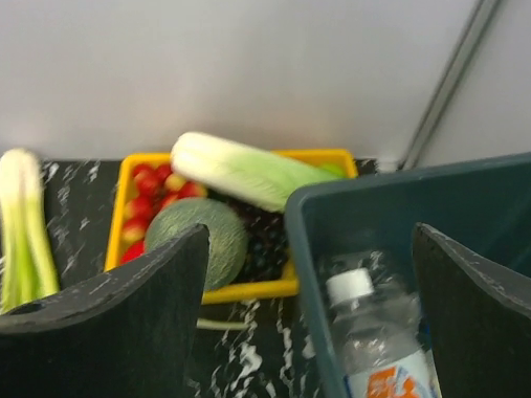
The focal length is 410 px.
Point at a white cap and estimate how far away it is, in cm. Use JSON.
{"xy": [350, 285], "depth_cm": 27.9}
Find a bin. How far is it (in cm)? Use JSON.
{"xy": [527, 209], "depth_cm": 39.8}
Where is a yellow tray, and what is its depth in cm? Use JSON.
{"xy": [285, 287], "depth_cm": 55.1}
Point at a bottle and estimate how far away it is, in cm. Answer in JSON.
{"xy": [392, 395], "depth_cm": 23.7}
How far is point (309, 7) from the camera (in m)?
0.530
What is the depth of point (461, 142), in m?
0.645
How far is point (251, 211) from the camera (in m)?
0.634
